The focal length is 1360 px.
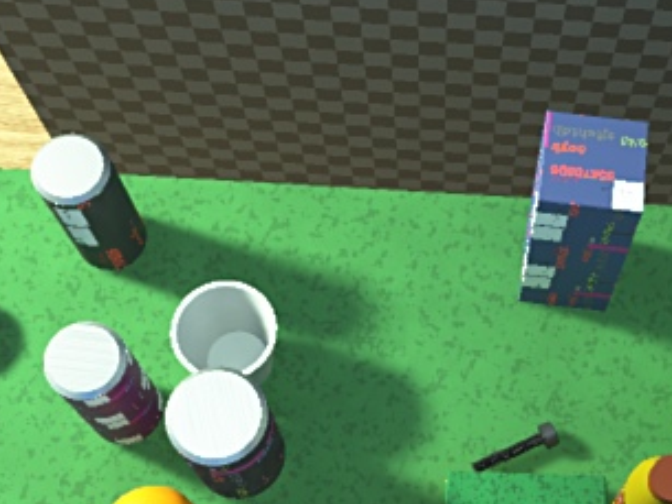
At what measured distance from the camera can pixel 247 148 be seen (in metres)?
1.509

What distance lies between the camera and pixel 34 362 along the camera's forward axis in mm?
1040

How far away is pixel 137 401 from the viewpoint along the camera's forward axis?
94.5cm

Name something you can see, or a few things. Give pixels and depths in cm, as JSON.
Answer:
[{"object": "cup", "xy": [225, 331], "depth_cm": 102.9}, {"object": "can", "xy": [225, 432], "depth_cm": 88.4}]

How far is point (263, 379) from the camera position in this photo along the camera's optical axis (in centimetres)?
101.0

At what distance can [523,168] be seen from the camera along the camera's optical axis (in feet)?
4.891

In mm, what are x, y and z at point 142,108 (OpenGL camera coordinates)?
(-198, 147, -1443)

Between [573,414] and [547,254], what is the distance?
0.140 m

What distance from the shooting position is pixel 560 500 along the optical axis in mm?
941

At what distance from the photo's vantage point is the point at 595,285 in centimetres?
97.3

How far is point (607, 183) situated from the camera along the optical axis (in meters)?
0.850

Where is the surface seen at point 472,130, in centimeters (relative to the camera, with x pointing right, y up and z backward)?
(14.3, 12.6, -141.7)
